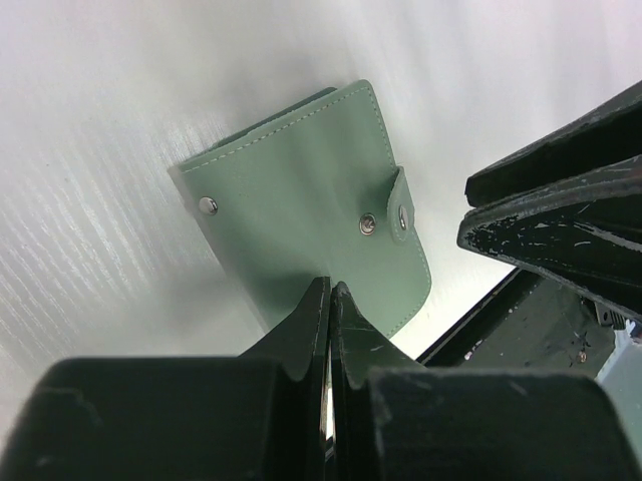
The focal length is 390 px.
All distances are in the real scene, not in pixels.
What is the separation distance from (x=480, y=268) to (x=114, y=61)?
203 mm

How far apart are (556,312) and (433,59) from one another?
0.19 metres

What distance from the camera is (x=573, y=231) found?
0.11 metres

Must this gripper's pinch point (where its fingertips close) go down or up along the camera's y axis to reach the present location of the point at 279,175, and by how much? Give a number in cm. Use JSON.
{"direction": "up", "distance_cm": 4.2}

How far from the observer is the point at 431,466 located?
2.9 centimetres

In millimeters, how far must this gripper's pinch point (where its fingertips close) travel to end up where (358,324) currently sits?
50

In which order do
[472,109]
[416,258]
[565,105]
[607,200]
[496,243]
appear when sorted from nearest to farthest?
[607,200]
[496,243]
[416,258]
[472,109]
[565,105]

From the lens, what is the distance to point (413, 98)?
0.618ft

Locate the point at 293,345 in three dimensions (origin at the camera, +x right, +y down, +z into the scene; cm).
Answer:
(-0.7, 2.3, 8.6)

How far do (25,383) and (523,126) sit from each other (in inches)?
10.62

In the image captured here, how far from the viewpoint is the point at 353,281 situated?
0.16 meters

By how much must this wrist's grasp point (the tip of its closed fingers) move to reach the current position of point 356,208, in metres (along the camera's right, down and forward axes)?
(0.011, -0.032, 0.006)

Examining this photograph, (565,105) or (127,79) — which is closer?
(127,79)

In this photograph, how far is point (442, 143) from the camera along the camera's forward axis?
0.20m

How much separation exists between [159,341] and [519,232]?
123mm

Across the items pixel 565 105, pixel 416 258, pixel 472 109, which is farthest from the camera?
pixel 565 105

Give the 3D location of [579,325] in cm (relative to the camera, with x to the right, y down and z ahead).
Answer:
(19.0, 6.3, 29.1)

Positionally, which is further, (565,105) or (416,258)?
(565,105)

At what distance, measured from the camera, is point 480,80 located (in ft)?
0.70

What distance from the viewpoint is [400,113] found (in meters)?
0.18

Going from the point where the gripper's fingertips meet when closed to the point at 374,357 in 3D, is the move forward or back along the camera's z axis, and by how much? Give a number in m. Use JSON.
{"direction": "back", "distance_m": 0.070}

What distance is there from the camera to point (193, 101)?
133 mm

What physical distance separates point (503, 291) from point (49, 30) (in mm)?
251

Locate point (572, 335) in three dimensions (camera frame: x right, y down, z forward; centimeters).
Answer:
(18.1, 6.9, 28.5)

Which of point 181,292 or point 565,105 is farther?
point 565,105

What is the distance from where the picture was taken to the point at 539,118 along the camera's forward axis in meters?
0.25
